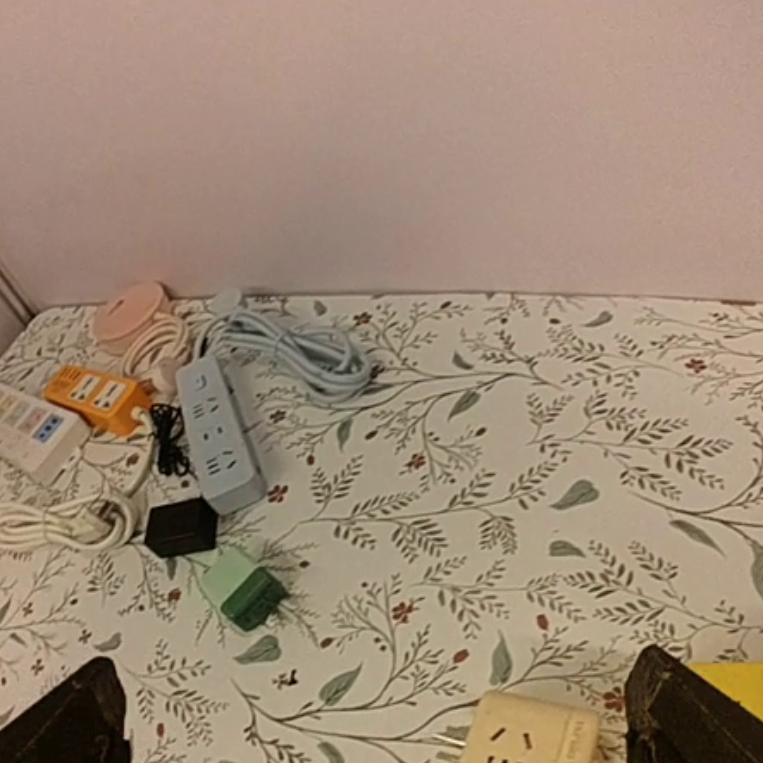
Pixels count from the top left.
In a horizontally flipped copy of this photo, is the black adapter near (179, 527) to the right or left of the plug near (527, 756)?
right

Rotate this image 180 degrees: would the black adapter then appear lower than the plug?
yes

From the viewpoint of someone looking back toward the camera, is the plug left of the black adapter?
yes

Pulled directly away from the camera, would the black adapter lead the way ahead of the plug?
yes

